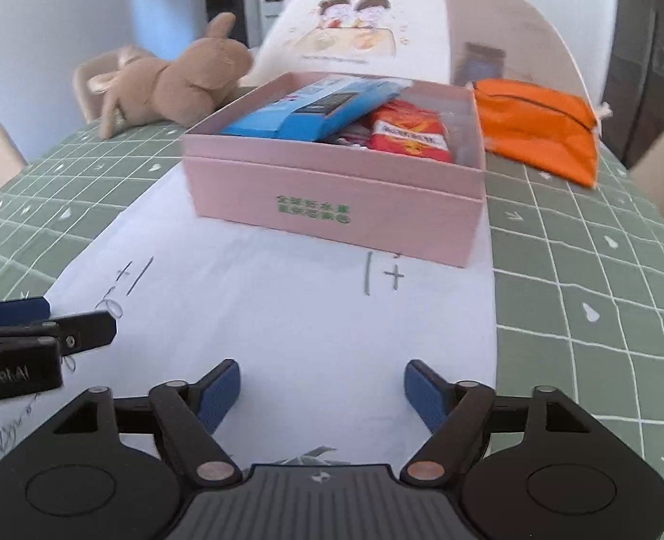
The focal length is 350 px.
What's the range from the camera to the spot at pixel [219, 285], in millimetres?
207 millimetres.

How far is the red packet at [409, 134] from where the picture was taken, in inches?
9.5 inches.

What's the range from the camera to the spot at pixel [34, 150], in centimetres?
142.9 centimetres.

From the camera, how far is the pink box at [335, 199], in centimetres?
21.1 centimetres.

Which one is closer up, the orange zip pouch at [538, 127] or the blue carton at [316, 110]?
The blue carton.

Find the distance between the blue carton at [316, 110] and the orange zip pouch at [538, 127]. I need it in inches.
9.3 inches.

